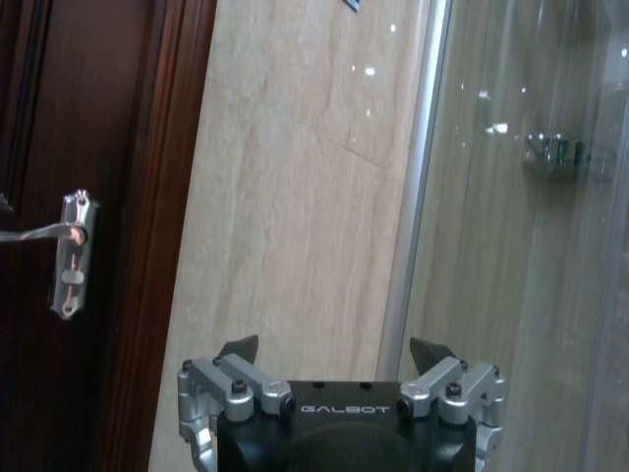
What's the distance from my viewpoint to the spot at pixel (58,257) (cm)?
45.9 cm.
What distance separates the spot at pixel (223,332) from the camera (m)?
That's 0.528 m.
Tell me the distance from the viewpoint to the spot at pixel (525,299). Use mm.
578 mm, roughly.
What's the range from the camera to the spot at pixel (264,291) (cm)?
Looks like 56.9 cm.
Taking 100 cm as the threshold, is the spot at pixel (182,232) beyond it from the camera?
no
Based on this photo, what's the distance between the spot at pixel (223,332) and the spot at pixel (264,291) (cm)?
Around 8.7 cm, point to point.
